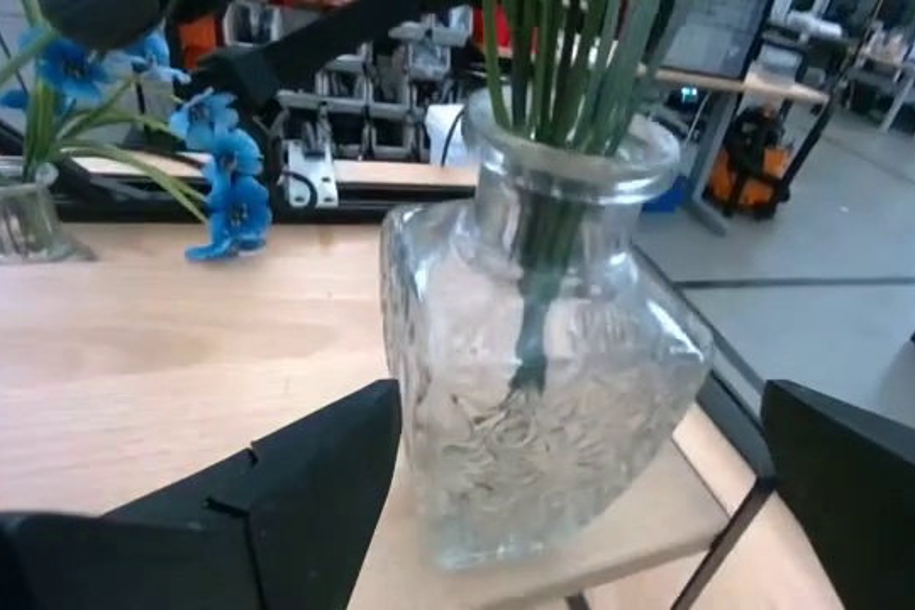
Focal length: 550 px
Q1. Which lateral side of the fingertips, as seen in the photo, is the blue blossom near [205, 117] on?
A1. left

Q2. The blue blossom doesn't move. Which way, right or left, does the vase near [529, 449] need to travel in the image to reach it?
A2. left

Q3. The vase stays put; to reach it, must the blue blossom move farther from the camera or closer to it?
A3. closer

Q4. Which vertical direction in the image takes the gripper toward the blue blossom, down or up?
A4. up

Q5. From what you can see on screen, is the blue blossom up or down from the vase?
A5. up

